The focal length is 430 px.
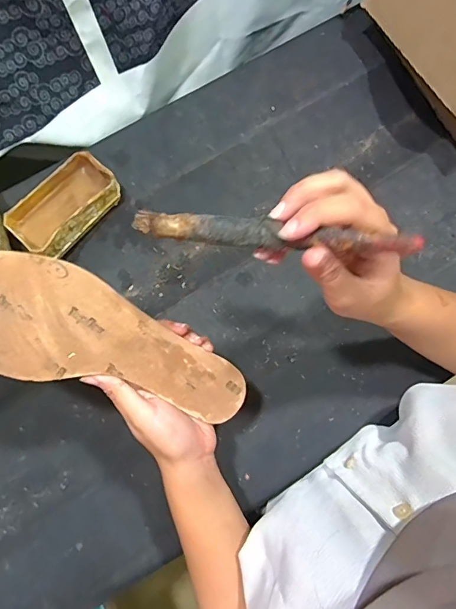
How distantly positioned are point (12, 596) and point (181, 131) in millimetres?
538

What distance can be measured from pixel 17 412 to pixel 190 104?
425 millimetres

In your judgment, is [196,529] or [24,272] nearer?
[24,272]

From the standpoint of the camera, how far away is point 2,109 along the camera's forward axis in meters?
0.56

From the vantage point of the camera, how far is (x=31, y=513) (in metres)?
0.44

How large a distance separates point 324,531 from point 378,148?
482 millimetres

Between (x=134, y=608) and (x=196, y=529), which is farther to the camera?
(x=134, y=608)

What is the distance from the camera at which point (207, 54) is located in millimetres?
755

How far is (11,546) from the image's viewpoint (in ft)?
1.42

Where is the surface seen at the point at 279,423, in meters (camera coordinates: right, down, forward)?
(0.053, 0.124, 0.453)

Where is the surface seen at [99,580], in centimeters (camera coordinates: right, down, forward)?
(-12.3, 26.5, 41.6)

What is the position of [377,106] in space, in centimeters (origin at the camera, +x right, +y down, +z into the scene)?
(20.4, -27.0, 58.9)

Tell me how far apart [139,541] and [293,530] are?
199 millimetres

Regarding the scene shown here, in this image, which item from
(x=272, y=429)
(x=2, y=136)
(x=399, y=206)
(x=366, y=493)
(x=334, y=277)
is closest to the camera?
(x=334, y=277)

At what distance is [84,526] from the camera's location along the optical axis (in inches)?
17.11

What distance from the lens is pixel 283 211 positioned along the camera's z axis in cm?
23.9

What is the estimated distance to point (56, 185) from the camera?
50.9 cm

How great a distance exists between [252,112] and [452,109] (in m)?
0.23

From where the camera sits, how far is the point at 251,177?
55.7cm

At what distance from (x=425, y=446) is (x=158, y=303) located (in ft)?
1.08

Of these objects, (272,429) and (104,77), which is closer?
(272,429)

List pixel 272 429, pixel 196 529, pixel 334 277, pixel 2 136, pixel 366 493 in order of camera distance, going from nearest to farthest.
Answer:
pixel 334 277
pixel 366 493
pixel 196 529
pixel 272 429
pixel 2 136

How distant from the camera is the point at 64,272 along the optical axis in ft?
1.02
